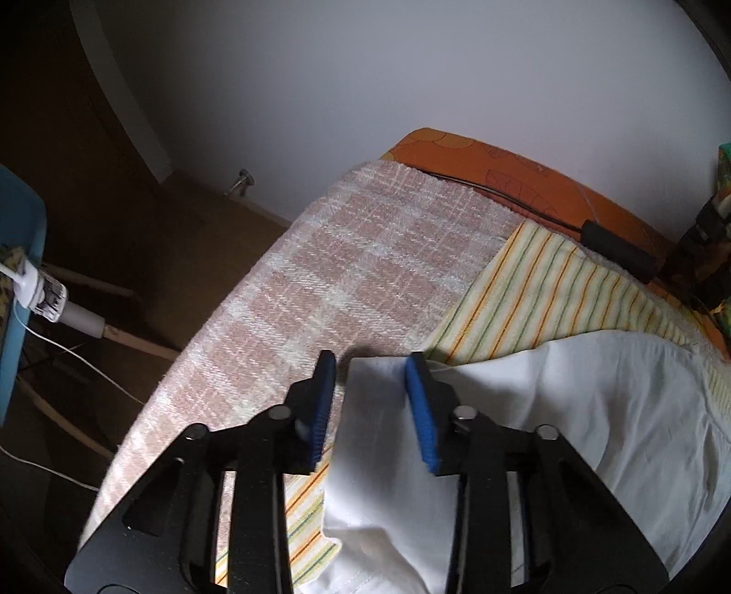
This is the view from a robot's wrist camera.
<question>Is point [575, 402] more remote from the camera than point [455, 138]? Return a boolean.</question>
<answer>false</answer>
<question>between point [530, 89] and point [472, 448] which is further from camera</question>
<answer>point [530, 89]</answer>
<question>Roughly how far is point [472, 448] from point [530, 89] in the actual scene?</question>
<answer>24.0 cm</answer>
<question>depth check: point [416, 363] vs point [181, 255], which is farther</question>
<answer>point [181, 255]</answer>
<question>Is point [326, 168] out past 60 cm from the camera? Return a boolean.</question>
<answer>false</answer>
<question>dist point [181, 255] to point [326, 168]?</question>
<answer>61.9 cm</answer>
